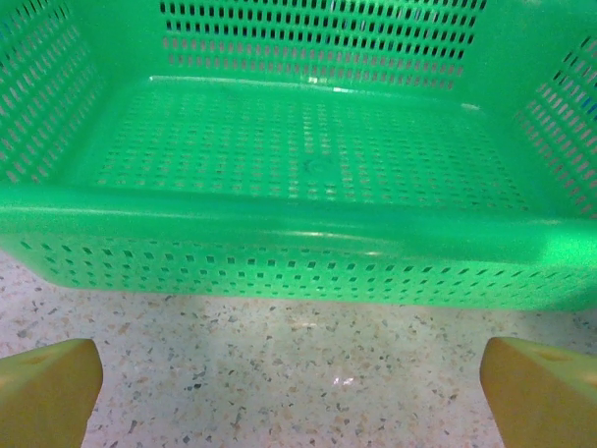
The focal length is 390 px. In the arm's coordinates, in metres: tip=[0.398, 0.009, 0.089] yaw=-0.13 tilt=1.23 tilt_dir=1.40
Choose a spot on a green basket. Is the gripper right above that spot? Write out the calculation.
Green basket: at (263, 227)
Going straight down, the gripper lands at: (267, 444)
Error right in the picture ≈ -0.009 m
Error up in the picture ≈ 0.027 m
Picture right, in the arm's axes = (cos(yaw), sin(yaw)) = (cos(-0.13), sin(-0.13)) = (0.992, -0.130)
Picture up, in the arm's axes = (-sin(yaw), cos(yaw)) = (0.130, 0.992)
Move = error right × picture right + error up × picture up = -0.009 × (0.992, -0.130) + 0.027 × (0.130, 0.992) = (-0.005, 0.028) m
Target = tip + move = (0.398, 0.009) + (-0.005, 0.028) = (0.393, 0.037) m
Length of the move = √((-0.005)² + 0.028²) = 0.028 m
Lined up (within 0.02 m)? 0.028 ≥ 0.02, so no
